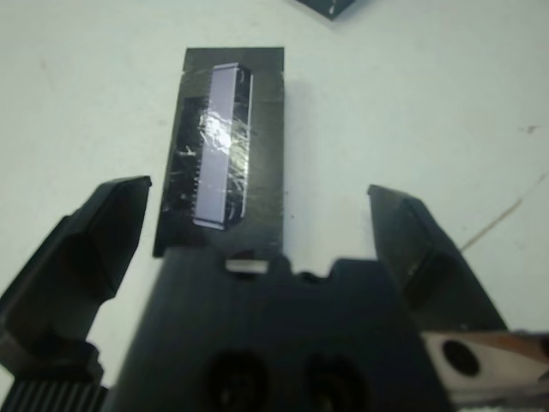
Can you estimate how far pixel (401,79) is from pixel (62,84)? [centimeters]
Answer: approx 22.1 centimeters
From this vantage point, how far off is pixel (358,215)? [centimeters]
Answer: Close to 12.7 centimeters.
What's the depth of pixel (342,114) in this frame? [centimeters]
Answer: The depth is 14.7 centimeters.
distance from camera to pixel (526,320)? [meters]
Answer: Its depth is about 0.106 meters.
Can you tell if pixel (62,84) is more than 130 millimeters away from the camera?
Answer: yes
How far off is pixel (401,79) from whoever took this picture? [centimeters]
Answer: 15.2 centimeters, roughly.
